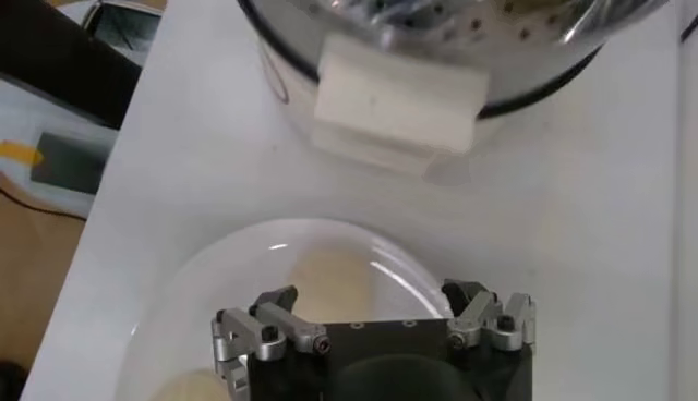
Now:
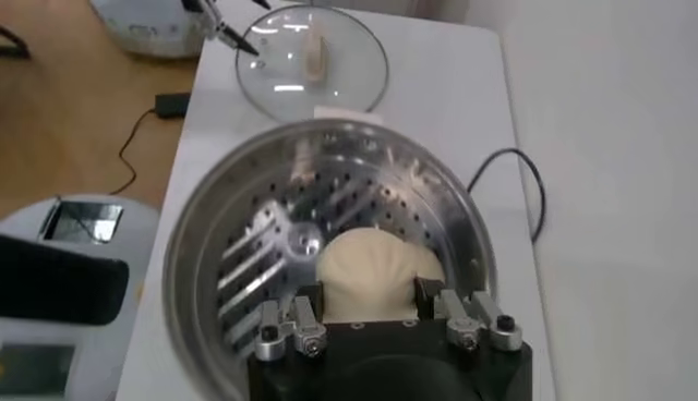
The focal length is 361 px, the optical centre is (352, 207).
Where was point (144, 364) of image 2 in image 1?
[166, 80]
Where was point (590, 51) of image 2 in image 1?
out of view
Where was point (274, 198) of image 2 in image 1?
out of view
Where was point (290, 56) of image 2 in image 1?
out of view
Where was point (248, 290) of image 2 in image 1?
out of view
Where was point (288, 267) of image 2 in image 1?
out of view
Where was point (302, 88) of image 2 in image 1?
out of view
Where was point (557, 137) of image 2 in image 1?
out of view
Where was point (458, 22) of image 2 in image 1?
out of view
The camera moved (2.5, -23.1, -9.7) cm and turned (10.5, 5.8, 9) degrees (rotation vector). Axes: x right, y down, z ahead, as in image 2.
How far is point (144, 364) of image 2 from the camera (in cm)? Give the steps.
Same point in image 1: (166, 80)
Lens distortion: small
With the camera's turn undone = (166, 80) rotated by (-10.5, -5.8, -9) degrees = (113, 179)
Disparity in y = 179 - 364 = -185 px
Pixels from centre = 179 - 207 = -28 px
Depth = (focal length · move down - pixels from centre · move ahead) / disparity = (361 · (-23.1) - (-28) · (-9.7)) / (-185) = (-8339.1 - 271.6) / (-185) = -8610.7 / (-185) = 46.5 cm
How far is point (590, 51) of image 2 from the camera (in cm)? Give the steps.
Same point in image 1: out of view, so can't triangulate
Depth by eye ≈ 49.0 cm
